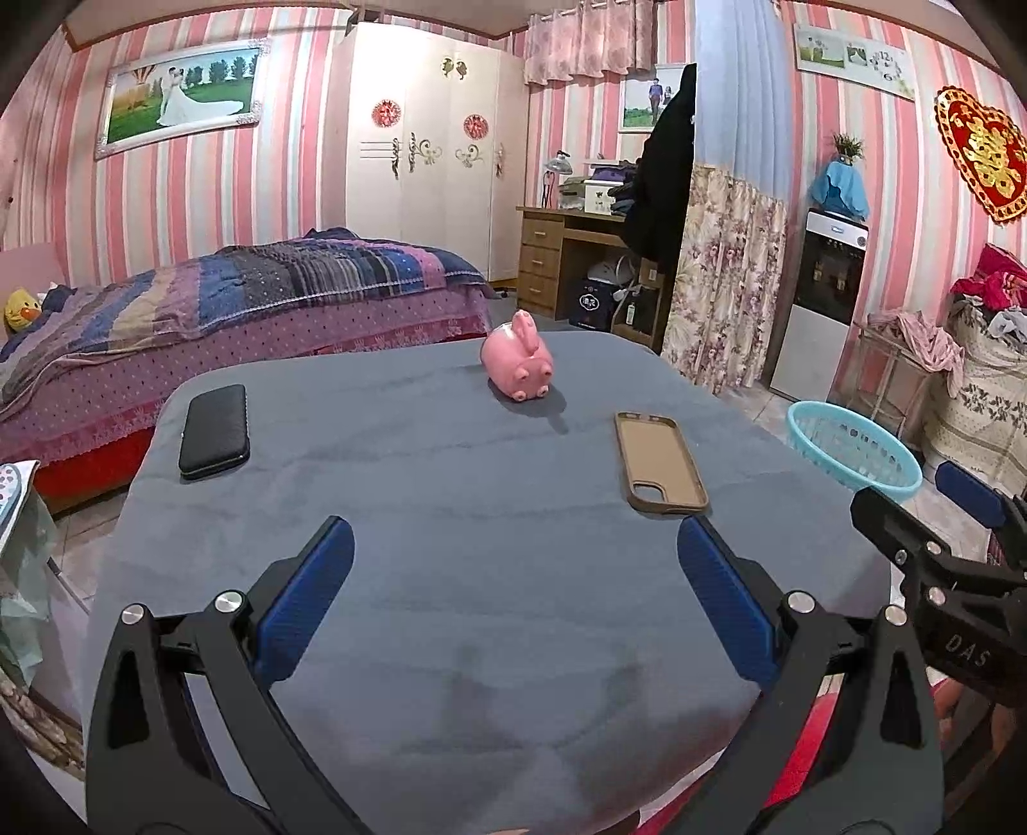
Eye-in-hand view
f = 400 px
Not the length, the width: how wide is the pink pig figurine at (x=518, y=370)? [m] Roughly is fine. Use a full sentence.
A grasp on the pink pig figurine at (x=518, y=370) requires a jaw opening of about 0.08 m.
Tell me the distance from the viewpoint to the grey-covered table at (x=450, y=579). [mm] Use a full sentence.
The distance between the lens and the grey-covered table at (x=450, y=579) is 242 mm.
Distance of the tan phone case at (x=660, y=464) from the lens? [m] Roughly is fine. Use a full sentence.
The z-distance from the camera to the tan phone case at (x=660, y=464) is 0.36 m.
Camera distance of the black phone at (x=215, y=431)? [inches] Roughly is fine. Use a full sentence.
Along the camera's viewing axis, the black phone at (x=215, y=431) is 13 in out.
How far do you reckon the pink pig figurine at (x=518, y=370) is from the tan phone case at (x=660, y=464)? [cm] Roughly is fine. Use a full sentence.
Going straight from the pink pig figurine at (x=518, y=370) to the tan phone case at (x=660, y=464) covers 18 cm.
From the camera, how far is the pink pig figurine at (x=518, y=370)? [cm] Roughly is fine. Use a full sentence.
The range from the camera to the pink pig figurine at (x=518, y=370) is 43 cm.
